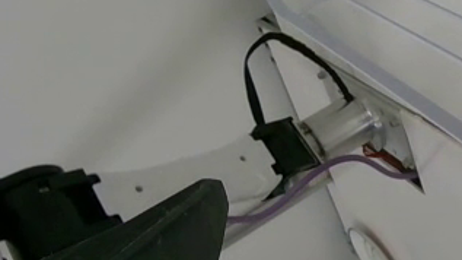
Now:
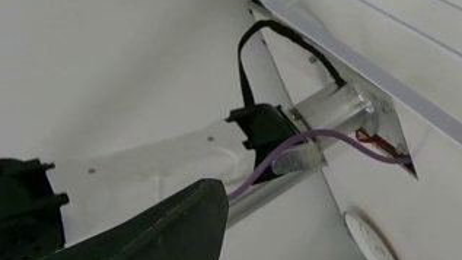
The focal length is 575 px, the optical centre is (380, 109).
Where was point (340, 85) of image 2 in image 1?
[348, 100]
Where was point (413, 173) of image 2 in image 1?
[419, 187]
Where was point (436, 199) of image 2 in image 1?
[439, 211]
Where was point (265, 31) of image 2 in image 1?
[273, 43]
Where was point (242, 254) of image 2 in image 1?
out of view
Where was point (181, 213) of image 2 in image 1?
on the gripper
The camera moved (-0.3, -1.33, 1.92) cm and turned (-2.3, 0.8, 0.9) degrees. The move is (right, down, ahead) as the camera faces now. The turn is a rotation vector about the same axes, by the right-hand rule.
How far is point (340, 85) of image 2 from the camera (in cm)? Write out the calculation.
Match in image 1: (348, 100)
Lens distortion: small
With the camera's turn undone = (348, 100) rotated by (2.3, -0.8, -0.9) degrees = (340, 77)
Parallax in y = 77 - 85 = -8 px, too small to triangulate
Depth by eye ≈ 69.7 cm
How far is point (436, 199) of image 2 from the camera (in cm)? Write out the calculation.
Match in image 1: (439, 211)
Lens distortion: small
With the camera's turn undone = (439, 211) rotated by (2.3, -0.8, -0.9) degrees = (432, 186)
Parallax in y = 186 - 199 = -13 px
Pixels from centre = 186 - 109 = 77 px
Depth = (focal length · move down - pixels from centre · move ahead) / parallax = (575 · (-1.33) - 77 · 1.92) / (-13) = (-764.75 - 147.84) / (-13) = -912.59 / (-13) = 70.2 cm
